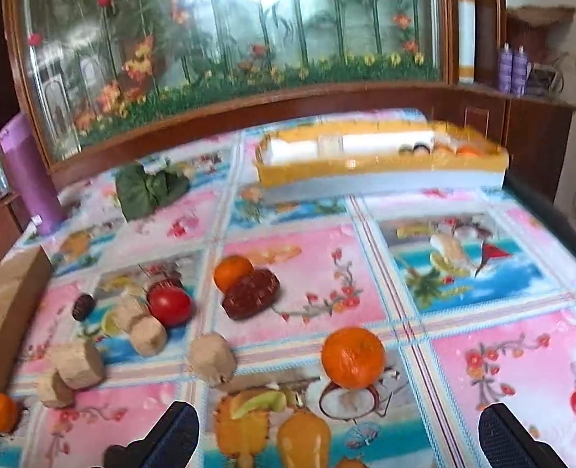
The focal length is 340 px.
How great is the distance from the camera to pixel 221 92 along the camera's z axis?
1289mm

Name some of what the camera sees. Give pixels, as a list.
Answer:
- small orange [2,412]

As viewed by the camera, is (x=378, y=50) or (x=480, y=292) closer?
(x=480, y=292)

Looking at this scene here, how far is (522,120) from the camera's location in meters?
1.129

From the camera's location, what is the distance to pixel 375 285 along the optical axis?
24.6cm

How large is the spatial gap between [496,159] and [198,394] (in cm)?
38.4

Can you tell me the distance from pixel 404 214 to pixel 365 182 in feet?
0.193

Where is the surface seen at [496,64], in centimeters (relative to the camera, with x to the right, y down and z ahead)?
(86.5, -82.2, 118.0)

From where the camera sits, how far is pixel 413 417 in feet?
0.496

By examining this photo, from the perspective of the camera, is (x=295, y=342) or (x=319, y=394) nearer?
(x=319, y=394)

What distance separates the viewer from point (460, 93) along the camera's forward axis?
3.966 ft

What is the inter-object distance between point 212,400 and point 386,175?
277 millimetres

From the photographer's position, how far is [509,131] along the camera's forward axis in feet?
3.804

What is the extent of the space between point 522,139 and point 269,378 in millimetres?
1488

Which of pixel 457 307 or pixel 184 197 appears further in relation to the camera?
pixel 184 197

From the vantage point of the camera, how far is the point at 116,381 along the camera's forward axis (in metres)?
0.209

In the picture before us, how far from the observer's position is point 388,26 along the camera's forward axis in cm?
120.1

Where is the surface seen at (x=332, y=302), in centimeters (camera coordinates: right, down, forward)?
(3.2, 4.9, 23.9)
